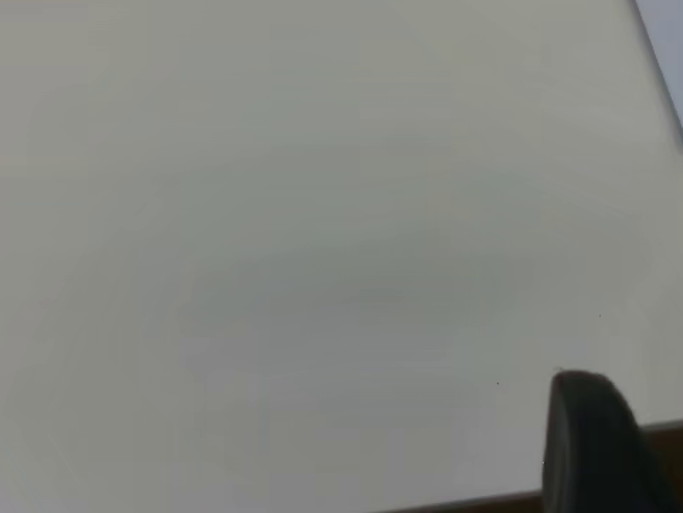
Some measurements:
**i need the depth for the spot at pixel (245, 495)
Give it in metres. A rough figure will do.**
It's 0.46 m away.

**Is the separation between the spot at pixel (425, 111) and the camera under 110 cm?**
Yes.

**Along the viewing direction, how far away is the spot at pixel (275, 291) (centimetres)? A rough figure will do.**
I'd say 51 cm.

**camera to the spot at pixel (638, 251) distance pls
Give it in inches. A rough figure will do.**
20 in.

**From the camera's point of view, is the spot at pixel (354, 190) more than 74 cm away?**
No.

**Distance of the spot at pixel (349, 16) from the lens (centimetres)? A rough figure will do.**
Maybe 58 cm.

